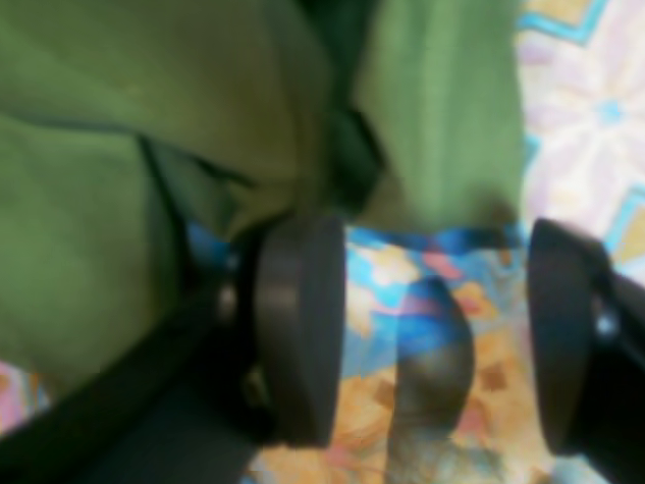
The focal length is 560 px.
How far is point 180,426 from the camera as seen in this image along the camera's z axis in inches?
3.00

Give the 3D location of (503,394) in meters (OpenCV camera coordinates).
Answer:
(0.053, 0.045, 0.156)

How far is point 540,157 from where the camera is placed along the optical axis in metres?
0.15

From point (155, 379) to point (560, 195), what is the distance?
4.81 inches

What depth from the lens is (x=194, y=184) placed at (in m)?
0.16

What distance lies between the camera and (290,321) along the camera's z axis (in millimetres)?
86

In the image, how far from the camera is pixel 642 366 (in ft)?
0.22

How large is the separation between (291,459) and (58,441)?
12.7 centimetres

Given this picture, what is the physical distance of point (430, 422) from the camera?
0.16 meters

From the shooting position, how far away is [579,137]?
0.15m

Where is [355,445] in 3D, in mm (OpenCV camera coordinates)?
(10, 64, 173)

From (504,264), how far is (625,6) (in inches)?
3.11

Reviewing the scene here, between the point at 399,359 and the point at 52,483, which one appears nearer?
the point at 52,483

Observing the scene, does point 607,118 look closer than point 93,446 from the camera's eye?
No

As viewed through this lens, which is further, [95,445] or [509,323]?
[509,323]

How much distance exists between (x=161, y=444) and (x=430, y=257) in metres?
0.11

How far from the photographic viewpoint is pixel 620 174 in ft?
0.48
